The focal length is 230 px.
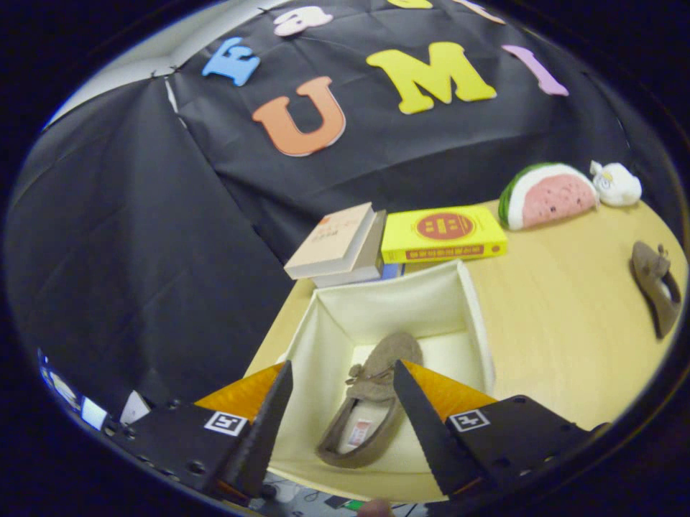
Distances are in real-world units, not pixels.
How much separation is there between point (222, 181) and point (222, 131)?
26.5 cm

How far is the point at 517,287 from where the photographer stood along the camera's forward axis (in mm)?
325

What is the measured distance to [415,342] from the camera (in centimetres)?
29.5

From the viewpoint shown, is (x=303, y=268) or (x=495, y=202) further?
(x=495, y=202)

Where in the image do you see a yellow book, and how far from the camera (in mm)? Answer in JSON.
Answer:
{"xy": [443, 233], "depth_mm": 470}

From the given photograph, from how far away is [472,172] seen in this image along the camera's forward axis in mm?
644

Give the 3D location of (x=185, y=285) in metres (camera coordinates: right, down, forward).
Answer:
(-0.622, 0.116, 0.737)

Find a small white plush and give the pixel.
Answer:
(615, 184)

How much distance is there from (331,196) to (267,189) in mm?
263

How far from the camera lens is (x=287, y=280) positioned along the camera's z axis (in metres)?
1.117

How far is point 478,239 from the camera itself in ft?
1.374

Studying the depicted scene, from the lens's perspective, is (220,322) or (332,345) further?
(220,322)

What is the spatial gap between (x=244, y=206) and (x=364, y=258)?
69.0 centimetres

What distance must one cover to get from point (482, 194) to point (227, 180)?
101.5 cm

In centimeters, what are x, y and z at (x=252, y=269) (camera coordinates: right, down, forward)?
(-41.2, 5.6, 97.8)

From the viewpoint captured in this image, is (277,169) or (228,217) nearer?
(277,169)

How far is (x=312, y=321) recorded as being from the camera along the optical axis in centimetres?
28.6

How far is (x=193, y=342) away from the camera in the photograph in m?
0.731

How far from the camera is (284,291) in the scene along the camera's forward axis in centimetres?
110.2

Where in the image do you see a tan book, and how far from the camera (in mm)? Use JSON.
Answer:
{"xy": [331, 240], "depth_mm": 575}
